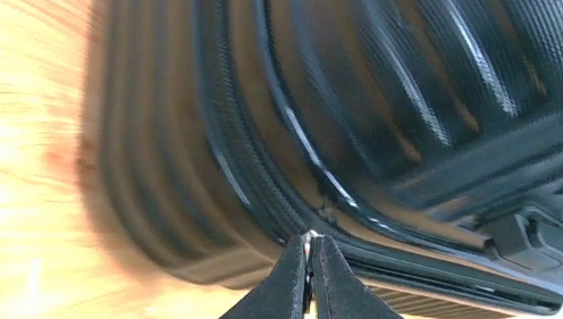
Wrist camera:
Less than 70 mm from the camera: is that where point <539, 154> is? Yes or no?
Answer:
no
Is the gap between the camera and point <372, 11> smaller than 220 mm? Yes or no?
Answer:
yes
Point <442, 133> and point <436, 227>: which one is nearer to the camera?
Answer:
Point <442, 133> is closer to the camera.
